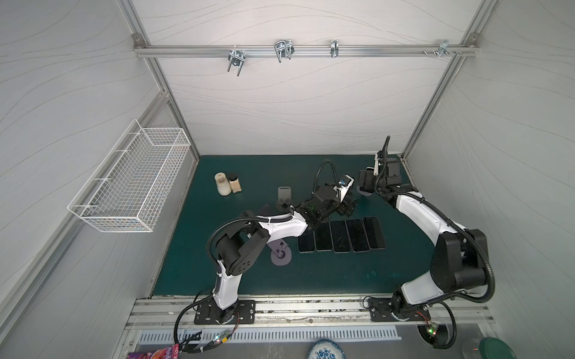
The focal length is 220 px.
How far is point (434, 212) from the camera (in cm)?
54.1
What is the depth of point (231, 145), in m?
1.229
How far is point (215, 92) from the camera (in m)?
0.968
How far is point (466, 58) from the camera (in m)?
0.851
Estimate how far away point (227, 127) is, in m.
1.124
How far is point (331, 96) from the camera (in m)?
0.976
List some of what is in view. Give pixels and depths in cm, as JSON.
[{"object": "phone with cracked screen", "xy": [355, 228], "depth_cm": 95.3}, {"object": "black folding phone stand", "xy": [321, 194], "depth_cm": 67.6}, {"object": "cream plastic bottle", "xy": [224, 188], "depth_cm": 105.3}, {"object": "small brown bottle", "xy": [234, 180], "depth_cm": 101.0}]
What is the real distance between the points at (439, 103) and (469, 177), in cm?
37.6
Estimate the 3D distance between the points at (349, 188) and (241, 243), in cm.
41.0
